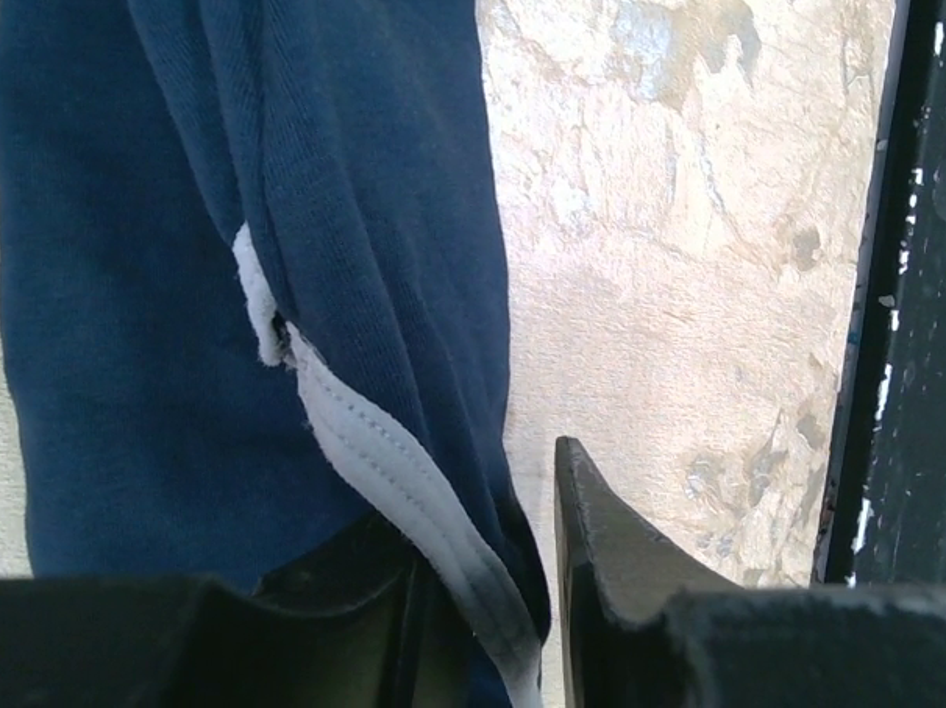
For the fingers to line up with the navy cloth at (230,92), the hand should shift 43 millimetres left.
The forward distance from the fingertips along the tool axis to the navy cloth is 17 millimetres.
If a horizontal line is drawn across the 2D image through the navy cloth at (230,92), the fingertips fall below it.
